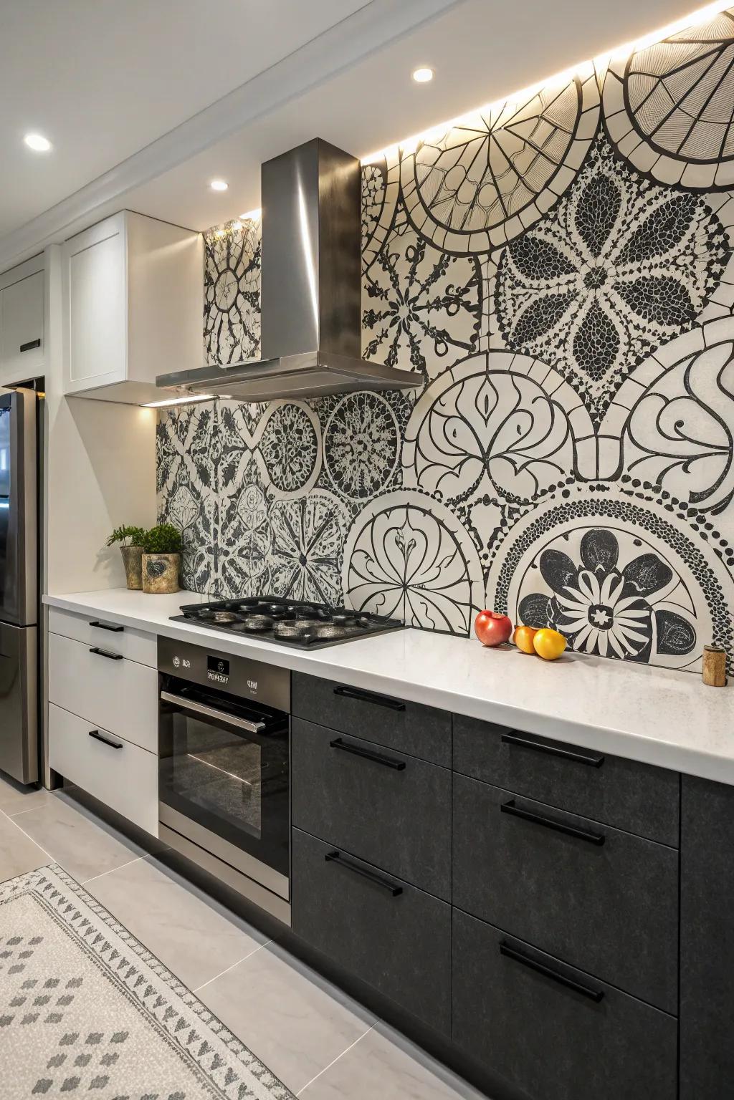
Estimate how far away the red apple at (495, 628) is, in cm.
197.7
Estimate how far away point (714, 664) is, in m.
1.561
